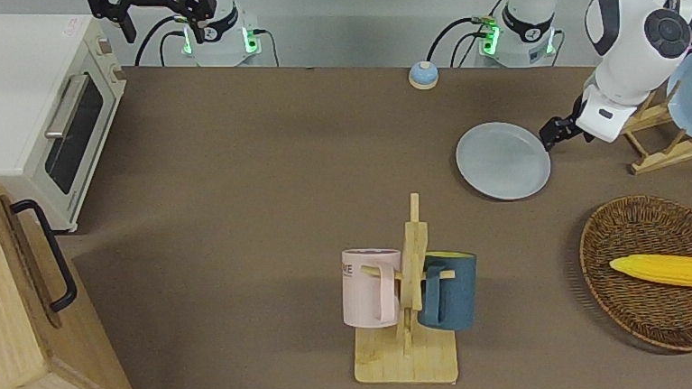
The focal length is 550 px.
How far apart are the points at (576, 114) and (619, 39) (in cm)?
17.2
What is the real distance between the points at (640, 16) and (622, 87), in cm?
10.6
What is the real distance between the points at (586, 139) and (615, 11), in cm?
31.9
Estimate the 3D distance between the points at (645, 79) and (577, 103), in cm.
15.8
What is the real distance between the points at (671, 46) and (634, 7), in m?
0.08
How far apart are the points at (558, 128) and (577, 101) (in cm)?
5.6
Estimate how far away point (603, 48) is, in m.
0.84
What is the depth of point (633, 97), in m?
0.84
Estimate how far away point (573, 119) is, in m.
0.96
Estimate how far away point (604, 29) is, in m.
0.82
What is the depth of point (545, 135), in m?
1.01
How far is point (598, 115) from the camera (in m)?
0.86
